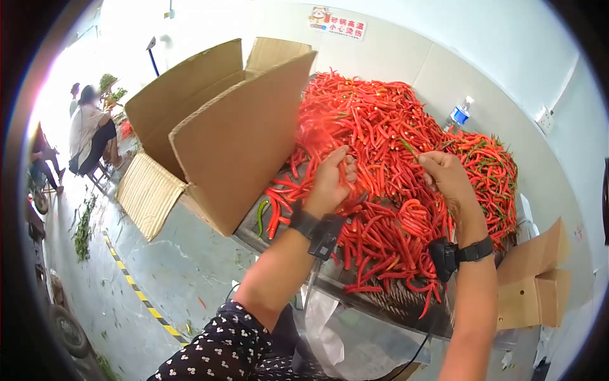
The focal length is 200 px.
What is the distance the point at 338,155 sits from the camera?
361mm

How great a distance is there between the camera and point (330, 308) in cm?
37.2

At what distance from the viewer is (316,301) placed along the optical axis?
0.37 m

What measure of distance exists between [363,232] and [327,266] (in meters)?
0.09

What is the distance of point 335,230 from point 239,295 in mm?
178

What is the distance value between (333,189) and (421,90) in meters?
0.90

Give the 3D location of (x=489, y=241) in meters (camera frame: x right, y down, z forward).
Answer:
(0.241, 0.057, 0.199)

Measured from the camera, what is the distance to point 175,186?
176mm

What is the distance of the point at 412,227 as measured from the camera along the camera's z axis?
40.1 centimetres

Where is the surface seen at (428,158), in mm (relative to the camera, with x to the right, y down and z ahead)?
(174, -71, 280)

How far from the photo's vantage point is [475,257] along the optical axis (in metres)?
0.21

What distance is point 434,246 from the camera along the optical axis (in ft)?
0.84

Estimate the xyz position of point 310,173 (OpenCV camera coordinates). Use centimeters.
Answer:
(-2.5, -6.0, 41.3)

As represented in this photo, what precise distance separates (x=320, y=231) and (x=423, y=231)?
25.5cm

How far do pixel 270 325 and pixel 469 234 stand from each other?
321 mm

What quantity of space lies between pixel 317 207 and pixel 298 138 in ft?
0.68

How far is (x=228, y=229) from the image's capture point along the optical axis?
318 mm

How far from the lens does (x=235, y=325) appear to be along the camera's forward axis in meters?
0.19

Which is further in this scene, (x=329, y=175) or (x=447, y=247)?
(x=329, y=175)
